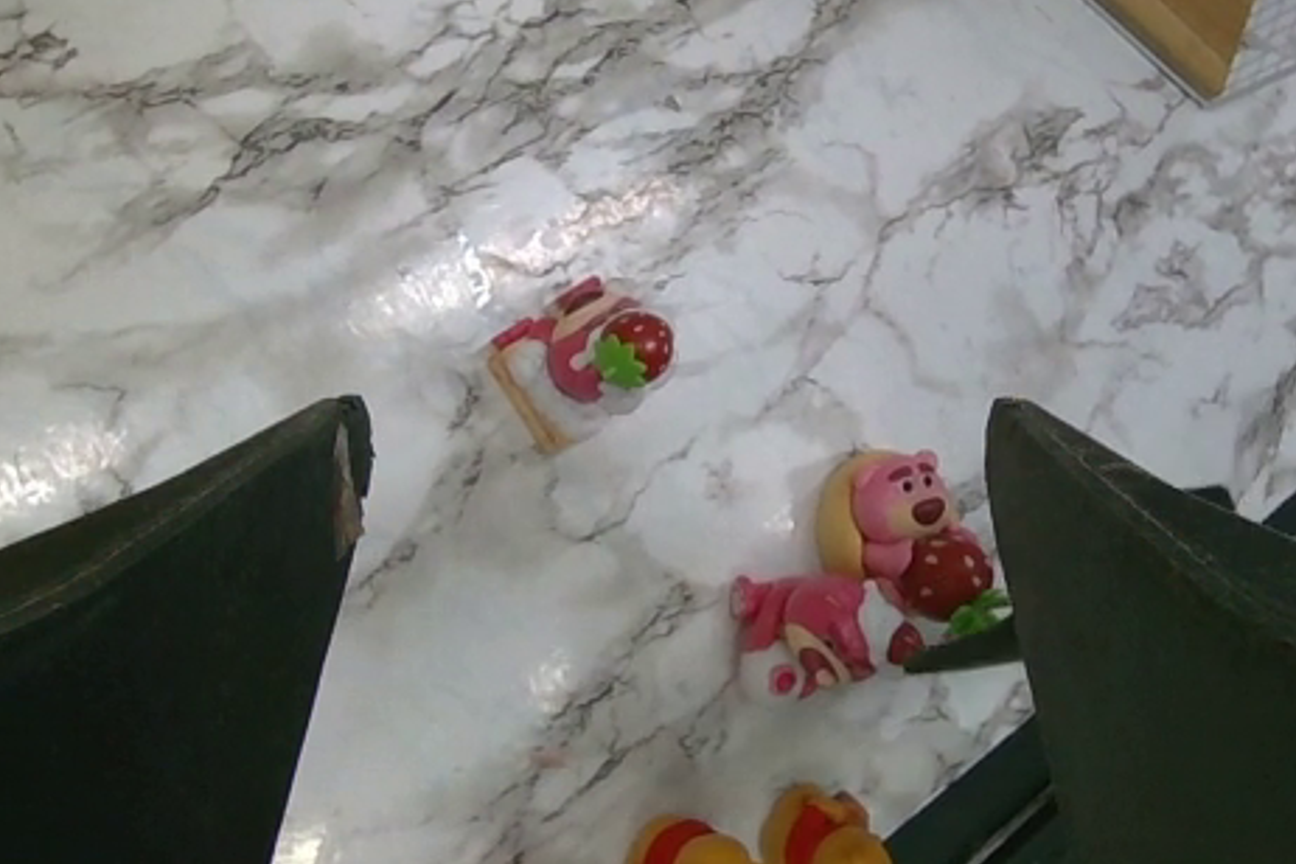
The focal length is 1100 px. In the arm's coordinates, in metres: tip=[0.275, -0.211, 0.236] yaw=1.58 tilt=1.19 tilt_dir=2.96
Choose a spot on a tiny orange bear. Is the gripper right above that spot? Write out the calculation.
Tiny orange bear: at (820, 848)
Where the gripper would land: (393, 520)
Offset right in the picture ~ 0.135 m
Offset up in the picture ~ -0.101 m
Picture right, in the arm's axes = (cos(yaw), sin(yaw)) = (cos(1.58), sin(1.58)) = (-0.009, 1.000)
Picture up, in the arm's axes = (-sin(yaw), cos(yaw)) = (-1.000, -0.009)
Move = offset right * picture right + offset up * picture up = 0.135 * (-0.009, 1.000) + (-0.101) * (-1.000, -0.009) = (0.100, 0.136) m
Target = tip + move = (0.275, -0.211) + (0.100, 0.136) = (0.375, -0.075) m
Distance to move = sqrt(0.100**2 + 0.136**2) = 0.169 m
Lined up (within 0.02 m)? 0.169 >= 0.02, so no
